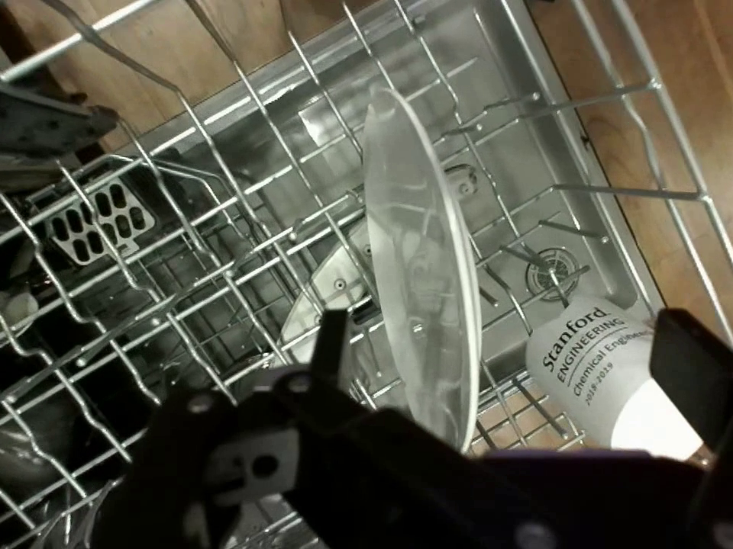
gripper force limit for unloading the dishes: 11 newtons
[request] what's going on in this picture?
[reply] a dark gripper is over an open dishwasher with wire racks, a pale plate-like dish and a white cup with printing on it.
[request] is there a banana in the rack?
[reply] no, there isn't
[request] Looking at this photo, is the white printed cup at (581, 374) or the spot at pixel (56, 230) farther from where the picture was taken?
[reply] the spot at pixel (56, 230)
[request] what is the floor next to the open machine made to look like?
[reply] the machine is next to a floor that looks like brown wood.
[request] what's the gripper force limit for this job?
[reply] the gripper force limit is 11 newtons.
